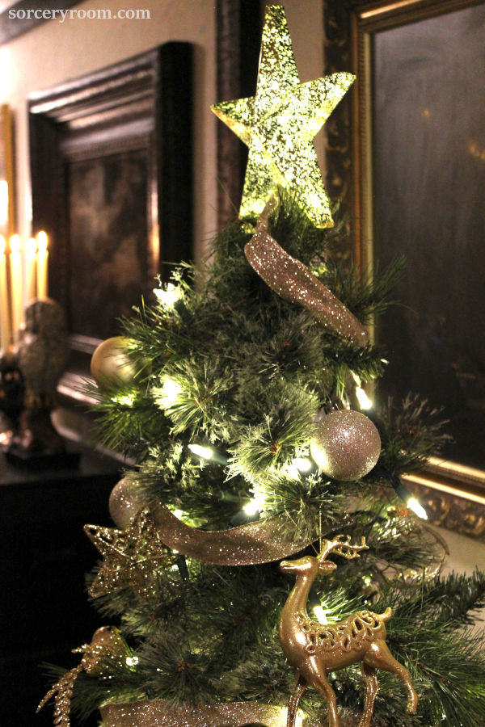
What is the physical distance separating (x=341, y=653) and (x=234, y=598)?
150 mm

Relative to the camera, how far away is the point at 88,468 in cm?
156

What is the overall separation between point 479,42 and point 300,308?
400 mm

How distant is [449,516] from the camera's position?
1.06 meters

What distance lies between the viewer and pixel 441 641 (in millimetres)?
776

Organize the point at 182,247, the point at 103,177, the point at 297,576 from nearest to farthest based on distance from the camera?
the point at 297,576
the point at 182,247
the point at 103,177

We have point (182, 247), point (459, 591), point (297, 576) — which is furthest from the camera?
point (182, 247)

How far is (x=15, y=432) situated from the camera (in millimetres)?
1640

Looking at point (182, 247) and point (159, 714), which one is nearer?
point (159, 714)

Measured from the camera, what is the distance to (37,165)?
7.35ft

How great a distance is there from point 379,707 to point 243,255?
461 mm

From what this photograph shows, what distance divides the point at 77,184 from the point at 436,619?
1.59 metres

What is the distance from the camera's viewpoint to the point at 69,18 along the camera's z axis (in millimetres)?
2025

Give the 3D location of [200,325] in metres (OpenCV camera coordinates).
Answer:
(-0.04, -0.04, 0.85)

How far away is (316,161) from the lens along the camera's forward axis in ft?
2.89

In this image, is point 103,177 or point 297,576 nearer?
point 297,576

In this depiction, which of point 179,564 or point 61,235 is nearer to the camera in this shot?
point 179,564

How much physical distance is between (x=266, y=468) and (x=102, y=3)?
1.45 metres

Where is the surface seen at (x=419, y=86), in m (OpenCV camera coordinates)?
(0.22, -0.35, 1.05)

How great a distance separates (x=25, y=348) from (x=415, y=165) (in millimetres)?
836

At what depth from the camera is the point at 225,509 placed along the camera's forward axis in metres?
0.86

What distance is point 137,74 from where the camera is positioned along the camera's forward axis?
1.67 metres

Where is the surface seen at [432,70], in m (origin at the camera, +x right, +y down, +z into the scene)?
(0.24, -0.36, 1.03)
